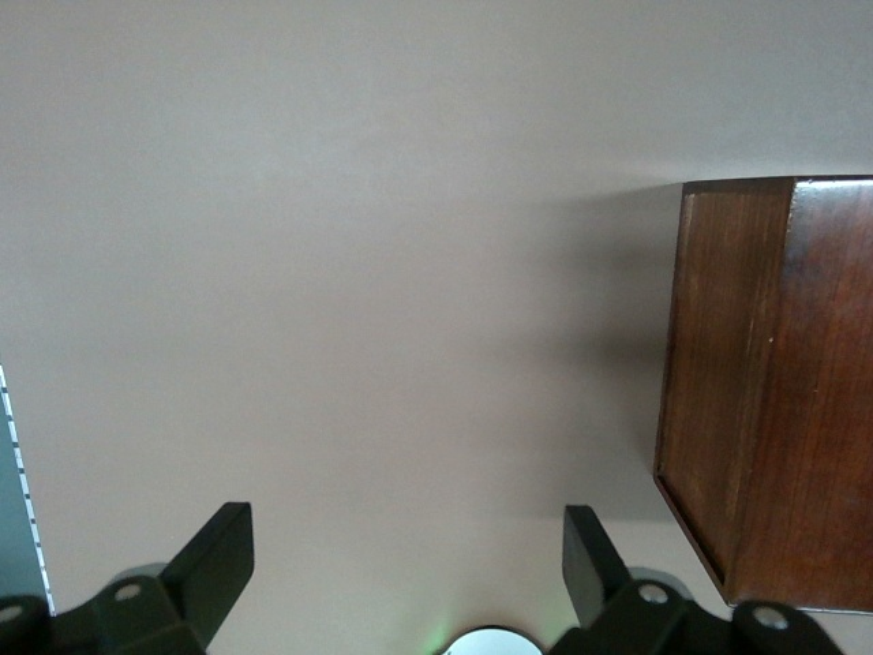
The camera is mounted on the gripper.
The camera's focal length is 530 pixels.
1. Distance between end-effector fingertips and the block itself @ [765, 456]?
Roughly 353 millimetres.
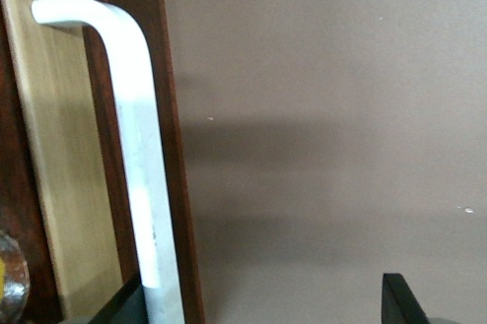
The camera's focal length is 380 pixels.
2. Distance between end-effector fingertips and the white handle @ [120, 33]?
Roughly 117 millimetres.
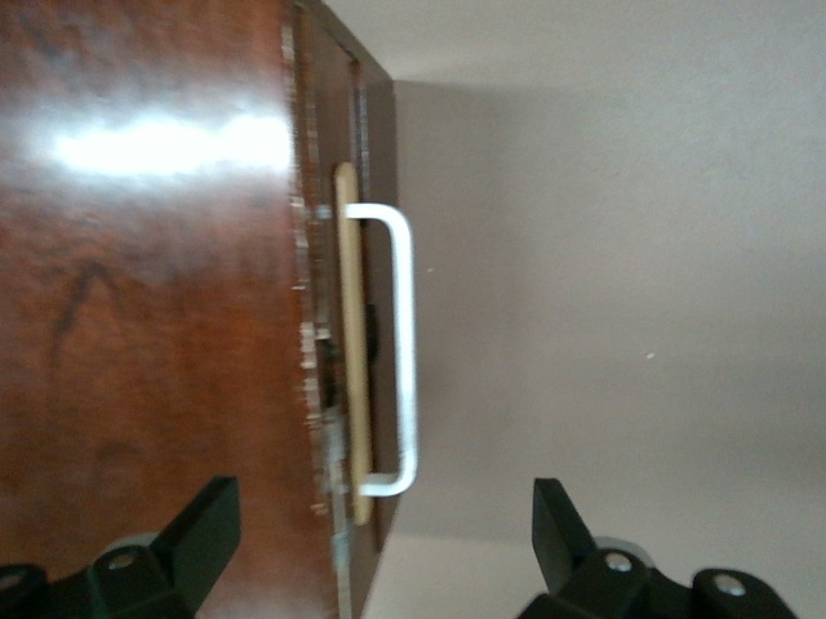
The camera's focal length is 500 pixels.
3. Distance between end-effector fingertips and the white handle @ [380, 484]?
Roughly 131 millimetres.
